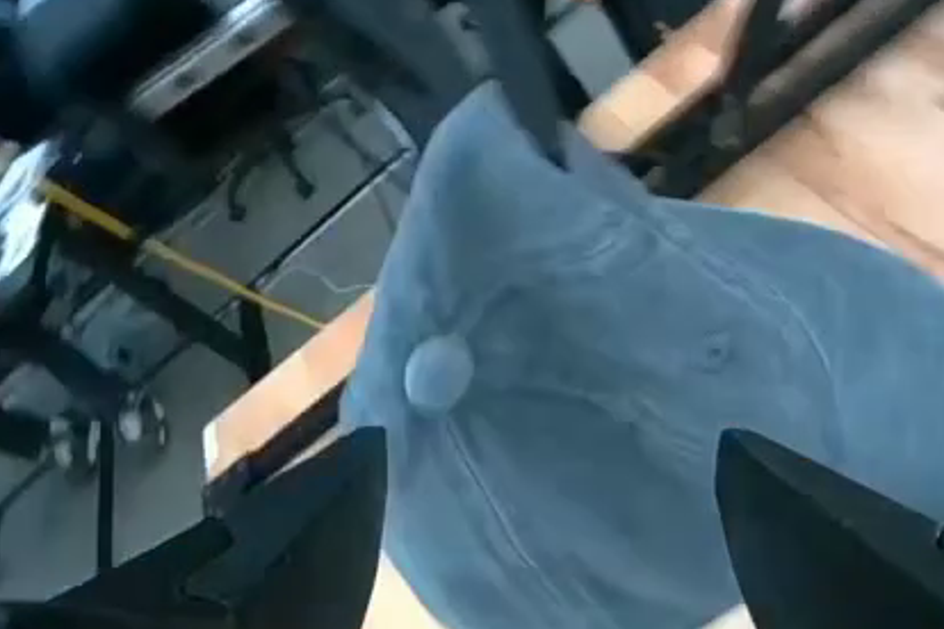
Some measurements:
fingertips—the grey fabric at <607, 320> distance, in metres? Around 0.049 metres.
